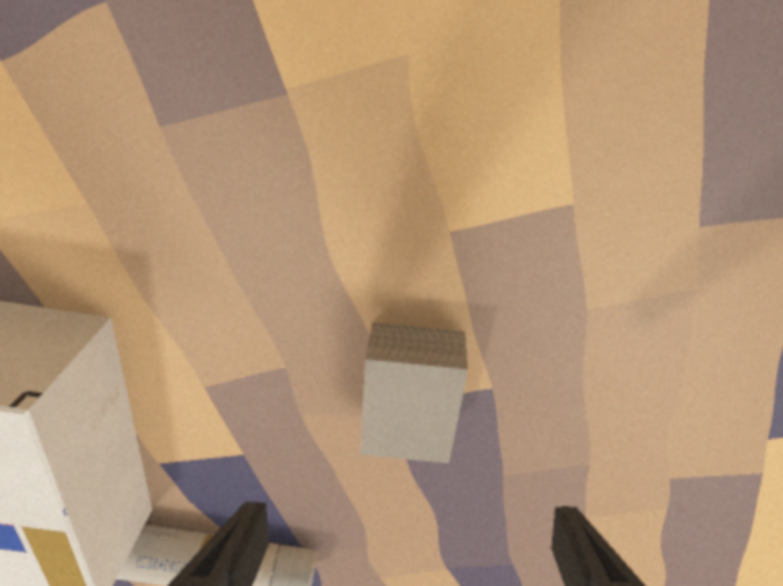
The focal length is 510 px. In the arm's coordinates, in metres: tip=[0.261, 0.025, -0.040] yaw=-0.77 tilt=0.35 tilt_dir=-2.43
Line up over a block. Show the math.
Block: at (412, 391)
Where the gripper would land: (415, 417)
Offset right in the picture ≈ -0.001 m
Offset up in the picture ≈ 0.010 m
Picture right, in the arm's axes = (cos(yaw), sin(yaw)) = (cos(-0.77), sin(-0.77)) = (0.718, -0.696)
Picture up, in the arm's axes = (-sin(yaw), cos(yaw)) = (0.696, 0.718)
Move = offset right · picture right + offset up · picture up = -0.001 · (0.718, -0.696) + 0.010 · (0.696, 0.718) = (0.006, 0.008) m
Target = tip + move = (0.261, 0.025) + (0.006, 0.008) = (0.267, 0.033) m
Length of the move = √(0.006² + 0.008²) = 0.010 m
Already lined up (within 0.02 m)? 0.010 < 0.02, so yes
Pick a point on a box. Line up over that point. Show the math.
Box: at (9, 450)
Where the gripper would land: (415, 417)
Offset right in the picture ≈ -0.093 m
Offset up in the picture ≈ 0.006 m (measured parallel to the ground, though from here the point appears below the landing spot)
Picture right, in the arm's axes = (cos(yaw), sin(yaw)) = (cos(-0.77), sin(-0.77)) = (0.718, -0.696)
Picture up, in the arm's axes = (-sin(yaw), cos(yaw)) = (0.696, 0.718)
Move = offset right · picture right + offset up · picture up = -0.093 · (0.718, -0.696) + 0.006 · (0.696, 0.718) = (-0.063, 0.069) m
Target = tip + move = (0.261, 0.025) + (-0.063, 0.069) = (0.198, 0.094) m
Length of the move = √((-0.063)² + 0.069²) = 0.093 m
Already lined up (within 0.02 m)? 0.093 ≥ 0.02, so no
